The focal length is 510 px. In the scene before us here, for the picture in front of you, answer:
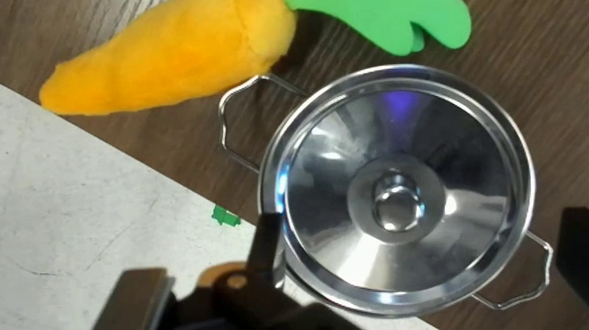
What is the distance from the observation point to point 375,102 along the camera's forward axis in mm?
180

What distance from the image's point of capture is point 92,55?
0.194 metres

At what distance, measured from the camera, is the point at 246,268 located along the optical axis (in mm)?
120

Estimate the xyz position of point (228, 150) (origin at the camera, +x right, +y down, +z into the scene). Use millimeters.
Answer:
(-28, -6, 221)

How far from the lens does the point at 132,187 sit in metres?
1.022

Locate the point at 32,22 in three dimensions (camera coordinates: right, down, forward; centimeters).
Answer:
(-10.6, -5.8, 21.9)

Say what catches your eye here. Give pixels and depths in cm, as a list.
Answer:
- lid [331, 200]: 19.2 cm
- plush carrot [172, 49]: 17.8 cm

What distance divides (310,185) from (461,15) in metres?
0.087

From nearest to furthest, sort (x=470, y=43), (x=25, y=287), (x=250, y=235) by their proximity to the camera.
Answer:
(x=470, y=43) < (x=250, y=235) < (x=25, y=287)

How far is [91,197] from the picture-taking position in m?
1.043

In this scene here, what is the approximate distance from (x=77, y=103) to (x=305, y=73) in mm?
87

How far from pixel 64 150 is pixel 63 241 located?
20.0cm

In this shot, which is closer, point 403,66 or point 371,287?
point 403,66

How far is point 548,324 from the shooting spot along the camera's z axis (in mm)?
230

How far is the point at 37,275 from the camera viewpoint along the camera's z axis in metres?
1.126

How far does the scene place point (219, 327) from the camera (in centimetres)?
11.3

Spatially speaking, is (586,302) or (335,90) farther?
(335,90)

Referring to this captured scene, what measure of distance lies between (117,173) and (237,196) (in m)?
0.848
